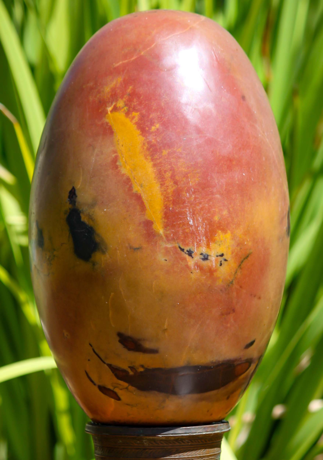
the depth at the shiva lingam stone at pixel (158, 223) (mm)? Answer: Around 281 millimeters.
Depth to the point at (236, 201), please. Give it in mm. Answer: Around 287 millimeters.
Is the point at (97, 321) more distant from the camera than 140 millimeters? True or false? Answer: True.
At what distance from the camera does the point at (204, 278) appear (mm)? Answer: Around 284 millimeters.
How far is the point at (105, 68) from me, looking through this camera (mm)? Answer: Around 299 millimeters.
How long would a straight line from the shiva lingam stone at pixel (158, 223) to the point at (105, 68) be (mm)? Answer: Around 64 millimeters.
